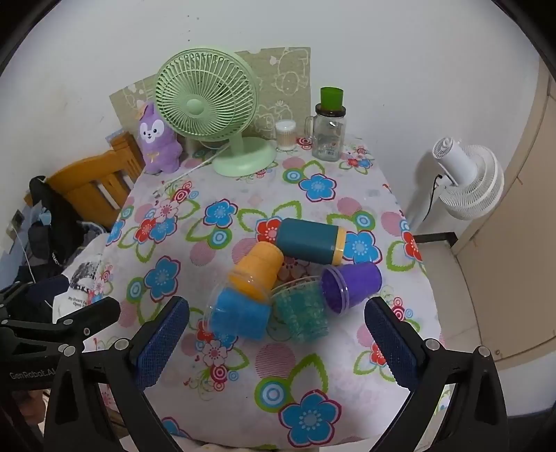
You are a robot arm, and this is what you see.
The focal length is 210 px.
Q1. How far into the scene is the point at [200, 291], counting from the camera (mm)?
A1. 343 mm

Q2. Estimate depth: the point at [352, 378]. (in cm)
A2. 24.5 cm

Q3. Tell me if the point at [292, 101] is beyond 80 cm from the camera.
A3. nope

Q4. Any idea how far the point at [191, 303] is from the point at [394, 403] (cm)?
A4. 36.5 cm

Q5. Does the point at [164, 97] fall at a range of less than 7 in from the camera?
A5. nope

